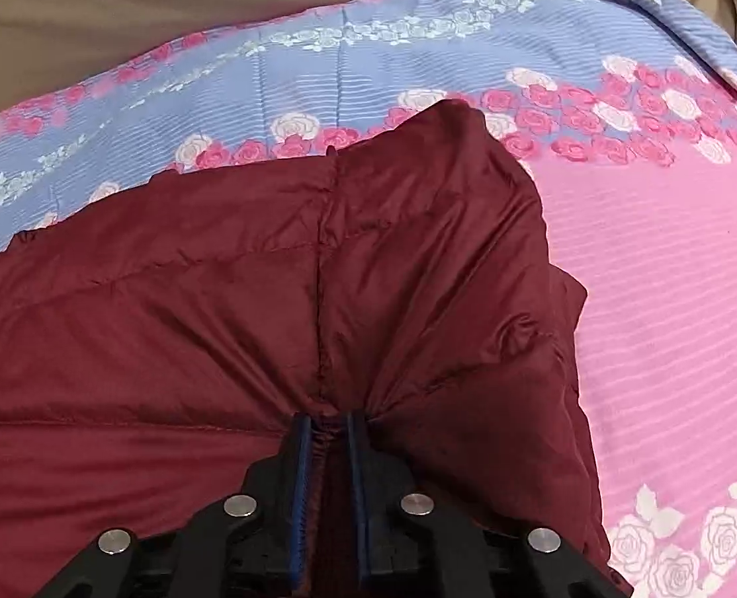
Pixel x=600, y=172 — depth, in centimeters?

21.1

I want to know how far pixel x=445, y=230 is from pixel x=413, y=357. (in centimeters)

4.8

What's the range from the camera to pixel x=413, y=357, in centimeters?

11.9

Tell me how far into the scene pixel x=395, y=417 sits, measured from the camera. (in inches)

4.4

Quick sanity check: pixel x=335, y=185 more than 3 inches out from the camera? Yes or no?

yes

